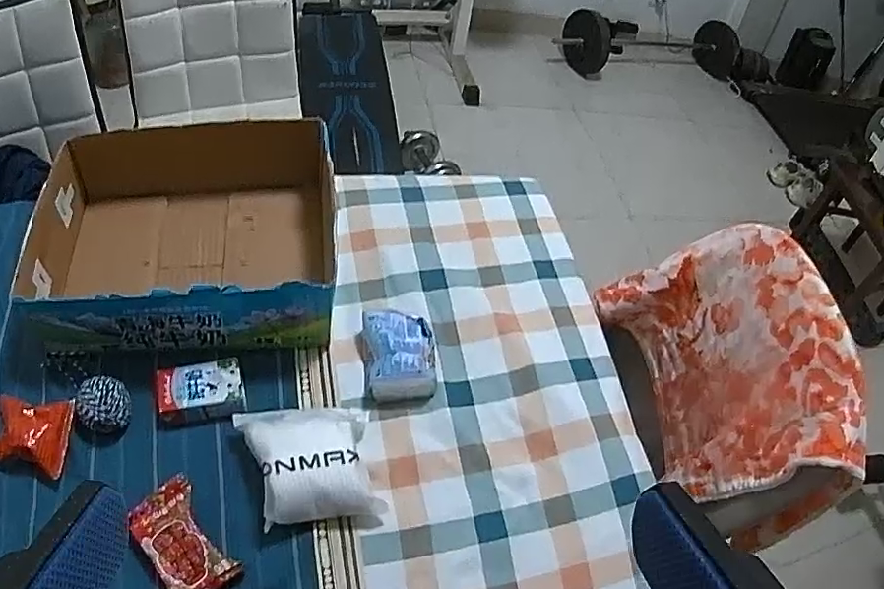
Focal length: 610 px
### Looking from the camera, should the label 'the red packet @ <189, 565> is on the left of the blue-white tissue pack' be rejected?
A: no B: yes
A

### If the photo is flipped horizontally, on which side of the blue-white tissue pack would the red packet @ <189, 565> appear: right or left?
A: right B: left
A

